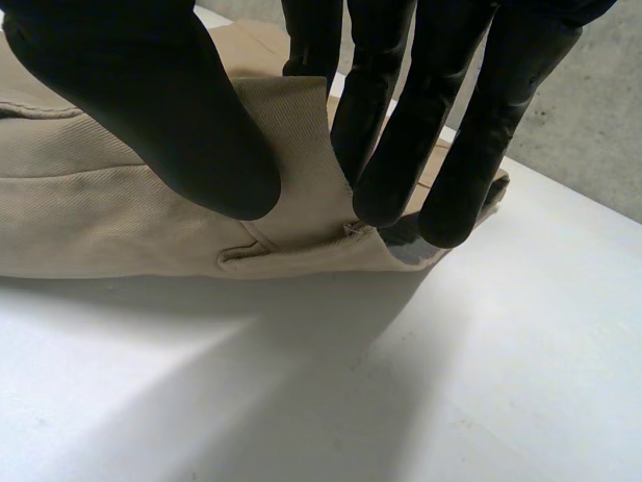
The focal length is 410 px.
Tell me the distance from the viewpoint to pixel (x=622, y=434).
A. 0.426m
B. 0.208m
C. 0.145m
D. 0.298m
B
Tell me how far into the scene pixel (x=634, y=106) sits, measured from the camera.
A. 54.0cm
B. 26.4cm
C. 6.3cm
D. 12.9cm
A
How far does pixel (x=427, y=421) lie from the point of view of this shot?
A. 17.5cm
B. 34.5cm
A
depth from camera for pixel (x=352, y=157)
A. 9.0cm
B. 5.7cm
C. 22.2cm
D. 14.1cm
D
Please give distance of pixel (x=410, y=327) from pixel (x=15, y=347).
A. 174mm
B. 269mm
A
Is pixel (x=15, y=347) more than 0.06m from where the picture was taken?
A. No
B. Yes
B
